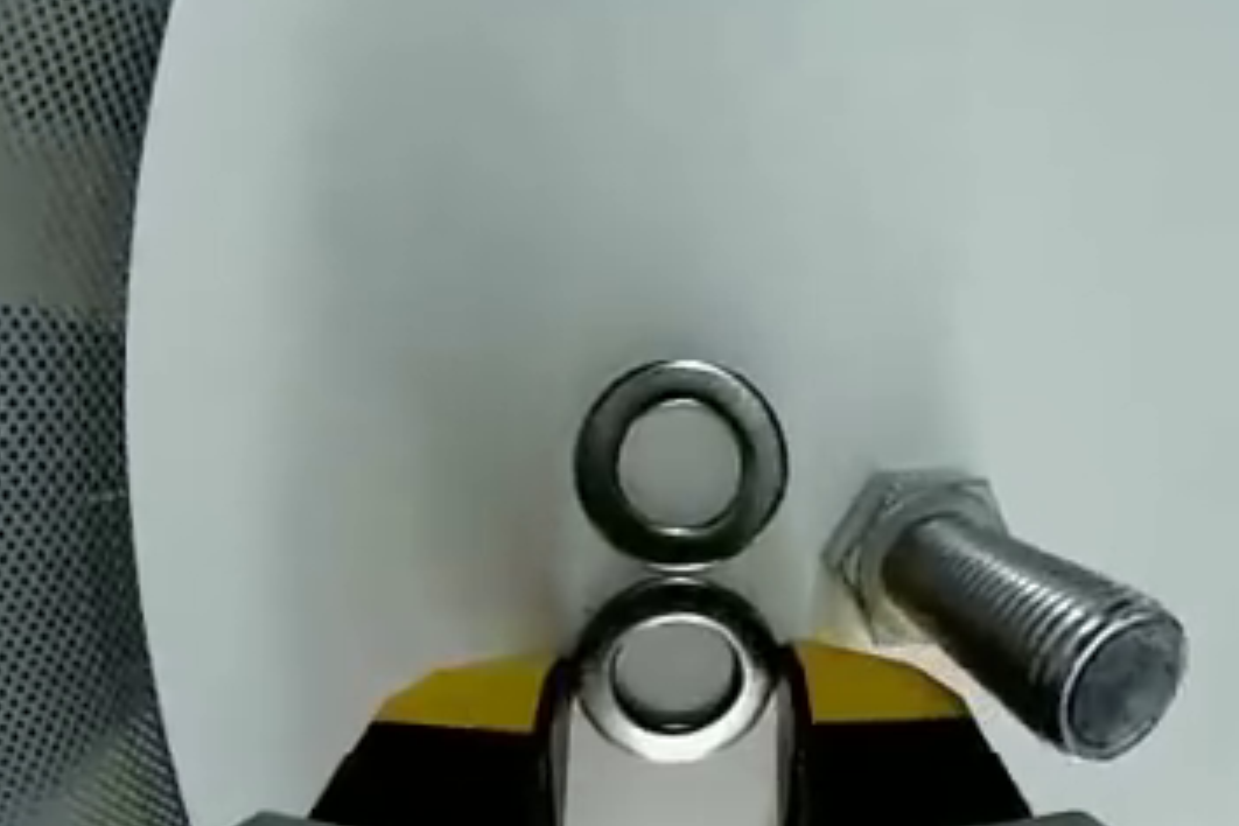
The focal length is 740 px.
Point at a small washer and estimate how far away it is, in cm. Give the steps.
Pixel: (649, 386)
Edge pixels: (575, 463), (785, 463)
Apparent span = 785 − 575 = 210 px
Physical span ≈ 3.6 cm
Depth = focal length × physical span / apparent span = 740 × 3.6 / 210 = 12.7 cm
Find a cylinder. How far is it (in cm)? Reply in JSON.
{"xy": [1076, 649], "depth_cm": 6.0}
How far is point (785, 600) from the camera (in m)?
0.12
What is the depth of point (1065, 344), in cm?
12.7
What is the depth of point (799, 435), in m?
0.13
